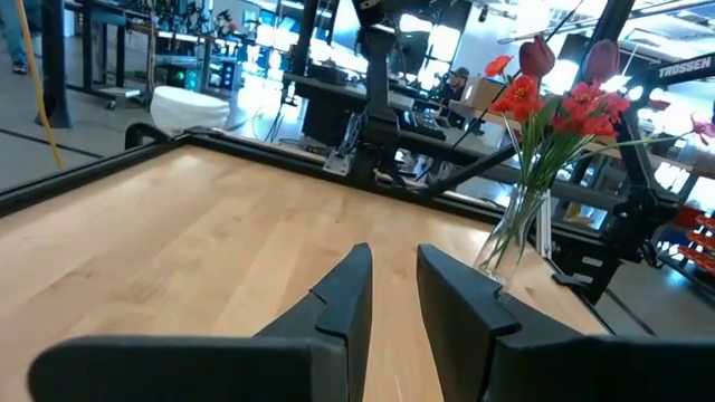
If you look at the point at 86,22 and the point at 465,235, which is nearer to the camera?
the point at 465,235

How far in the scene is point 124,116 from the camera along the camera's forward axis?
11.747ft

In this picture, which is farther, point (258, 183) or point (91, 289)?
point (258, 183)

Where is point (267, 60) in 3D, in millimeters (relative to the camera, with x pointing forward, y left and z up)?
(4635, 1194, 1854)

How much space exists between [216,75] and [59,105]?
2.08 metres

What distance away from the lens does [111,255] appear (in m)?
0.36

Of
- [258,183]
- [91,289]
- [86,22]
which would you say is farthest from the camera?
[86,22]

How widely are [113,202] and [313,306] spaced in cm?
49.3

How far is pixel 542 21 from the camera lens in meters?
3.70

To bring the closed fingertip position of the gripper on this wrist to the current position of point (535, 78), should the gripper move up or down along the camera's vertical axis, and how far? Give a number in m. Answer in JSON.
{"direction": "up", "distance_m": 0.161}

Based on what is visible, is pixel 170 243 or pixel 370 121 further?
pixel 370 121

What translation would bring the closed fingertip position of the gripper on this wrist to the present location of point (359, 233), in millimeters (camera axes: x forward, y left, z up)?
(449, 12, -25)

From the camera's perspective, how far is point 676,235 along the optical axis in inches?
128.60

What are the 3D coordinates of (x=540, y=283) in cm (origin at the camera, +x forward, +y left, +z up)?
(56.6, -28.3, -12.3)

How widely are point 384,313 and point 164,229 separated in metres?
0.28

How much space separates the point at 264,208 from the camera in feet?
1.82

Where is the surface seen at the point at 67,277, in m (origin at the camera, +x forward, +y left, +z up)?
(0.320, 0.261, -0.065)

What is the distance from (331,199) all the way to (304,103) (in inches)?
29.60

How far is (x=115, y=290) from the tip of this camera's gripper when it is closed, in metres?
0.32

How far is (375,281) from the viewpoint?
44.5 centimetres

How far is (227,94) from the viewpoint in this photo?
183.67 inches

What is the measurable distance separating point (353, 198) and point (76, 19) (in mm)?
4336

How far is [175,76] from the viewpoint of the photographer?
4420 millimetres

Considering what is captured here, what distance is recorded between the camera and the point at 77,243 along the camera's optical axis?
0.36 metres

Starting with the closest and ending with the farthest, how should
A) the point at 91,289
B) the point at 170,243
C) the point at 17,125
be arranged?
the point at 91,289, the point at 170,243, the point at 17,125

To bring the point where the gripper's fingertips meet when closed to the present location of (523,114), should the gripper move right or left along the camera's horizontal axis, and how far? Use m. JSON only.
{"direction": "right", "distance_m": 0.181}

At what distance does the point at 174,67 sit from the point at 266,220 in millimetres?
4697
